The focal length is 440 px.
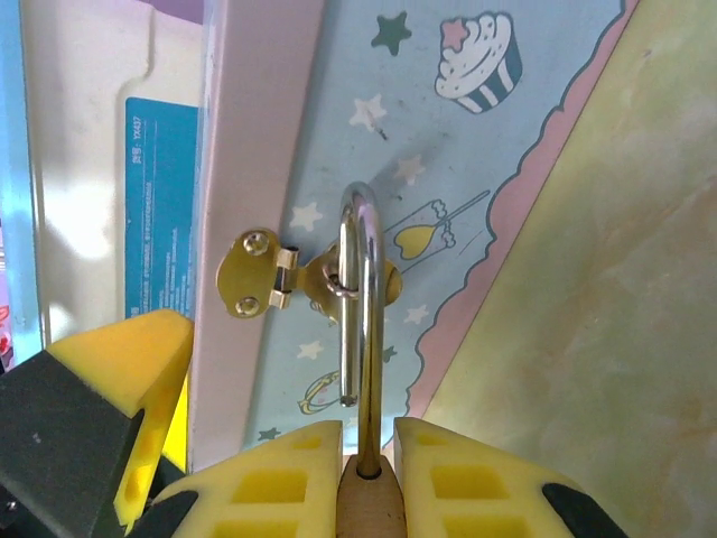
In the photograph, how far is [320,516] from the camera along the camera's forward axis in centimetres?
5.8

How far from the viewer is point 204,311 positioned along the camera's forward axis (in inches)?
3.86

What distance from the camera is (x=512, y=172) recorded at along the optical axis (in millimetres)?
100

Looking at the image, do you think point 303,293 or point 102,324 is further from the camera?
point 102,324

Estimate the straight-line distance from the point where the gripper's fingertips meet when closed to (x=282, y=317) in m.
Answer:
0.04

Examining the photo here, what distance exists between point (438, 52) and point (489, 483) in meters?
0.07

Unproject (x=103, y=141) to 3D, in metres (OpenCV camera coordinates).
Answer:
(-0.161, -0.080, 0.270)

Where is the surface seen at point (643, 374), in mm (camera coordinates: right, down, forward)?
(51, 19, 78)

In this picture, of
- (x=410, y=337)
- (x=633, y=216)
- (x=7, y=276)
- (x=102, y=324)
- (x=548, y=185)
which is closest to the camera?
(x=633, y=216)

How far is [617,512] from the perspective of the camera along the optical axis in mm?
81

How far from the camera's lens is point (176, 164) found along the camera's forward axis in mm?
297

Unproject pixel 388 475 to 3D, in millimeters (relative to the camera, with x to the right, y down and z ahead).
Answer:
(5, 40, 84)

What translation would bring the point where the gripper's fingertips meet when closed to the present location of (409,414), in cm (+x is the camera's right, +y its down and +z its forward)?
(1.4, 1.2, 5.3)

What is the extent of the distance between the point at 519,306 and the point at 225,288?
7.0 cm

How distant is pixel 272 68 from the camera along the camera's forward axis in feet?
0.24

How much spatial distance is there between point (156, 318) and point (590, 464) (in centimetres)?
13.1

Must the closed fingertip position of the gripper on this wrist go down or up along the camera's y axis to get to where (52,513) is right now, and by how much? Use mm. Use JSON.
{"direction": "down", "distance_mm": 27}

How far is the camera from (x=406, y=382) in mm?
136

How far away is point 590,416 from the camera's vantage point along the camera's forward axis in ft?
0.29

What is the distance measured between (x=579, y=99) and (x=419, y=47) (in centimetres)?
4.0

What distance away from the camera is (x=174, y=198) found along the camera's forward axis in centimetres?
30.4

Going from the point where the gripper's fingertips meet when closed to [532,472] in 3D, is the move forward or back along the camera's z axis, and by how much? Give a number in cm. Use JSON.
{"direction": "back", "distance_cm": 2.6}

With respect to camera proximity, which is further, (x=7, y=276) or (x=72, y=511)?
(x=7, y=276)

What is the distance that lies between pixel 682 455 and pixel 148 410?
12.9cm

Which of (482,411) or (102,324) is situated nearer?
(482,411)

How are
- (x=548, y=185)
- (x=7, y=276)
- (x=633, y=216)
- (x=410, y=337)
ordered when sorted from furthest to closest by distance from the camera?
(x=7, y=276) → (x=410, y=337) → (x=548, y=185) → (x=633, y=216)
